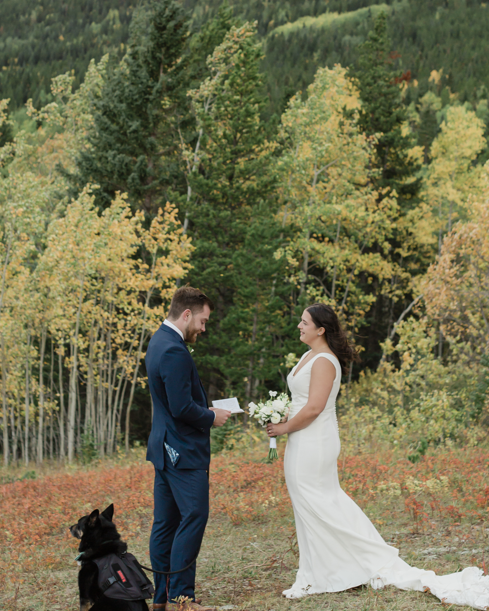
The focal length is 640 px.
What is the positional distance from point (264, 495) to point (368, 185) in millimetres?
21184

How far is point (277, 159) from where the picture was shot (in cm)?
2336

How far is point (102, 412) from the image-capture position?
15.6 m

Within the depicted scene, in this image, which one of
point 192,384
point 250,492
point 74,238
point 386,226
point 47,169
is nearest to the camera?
point 192,384

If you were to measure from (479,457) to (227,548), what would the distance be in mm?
3934

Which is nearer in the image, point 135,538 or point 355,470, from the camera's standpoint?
point 135,538

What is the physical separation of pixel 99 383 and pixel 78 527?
11.9 meters

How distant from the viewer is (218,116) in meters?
22.2

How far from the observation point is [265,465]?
923 centimetres

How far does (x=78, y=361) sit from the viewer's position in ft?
57.9

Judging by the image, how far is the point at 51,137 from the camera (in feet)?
124

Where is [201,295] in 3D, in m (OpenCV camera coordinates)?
(-0.29, -0.07, 4.33)

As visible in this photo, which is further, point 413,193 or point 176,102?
point 413,193

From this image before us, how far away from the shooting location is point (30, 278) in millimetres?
15218

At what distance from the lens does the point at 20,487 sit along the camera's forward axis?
9853mm

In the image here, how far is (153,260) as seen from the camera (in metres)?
16.5

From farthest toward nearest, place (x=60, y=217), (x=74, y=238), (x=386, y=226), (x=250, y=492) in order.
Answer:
(x=386, y=226) > (x=60, y=217) > (x=74, y=238) > (x=250, y=492)

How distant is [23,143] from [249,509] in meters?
21.6

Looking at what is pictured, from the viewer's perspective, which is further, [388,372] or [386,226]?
[386,226]

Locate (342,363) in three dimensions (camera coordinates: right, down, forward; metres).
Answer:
(0.74, 0.43, 4.81)

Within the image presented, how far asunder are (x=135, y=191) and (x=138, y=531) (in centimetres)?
1594

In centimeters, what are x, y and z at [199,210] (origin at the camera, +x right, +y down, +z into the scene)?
(-145, -306, 2076)

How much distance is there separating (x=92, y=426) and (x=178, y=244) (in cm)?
512
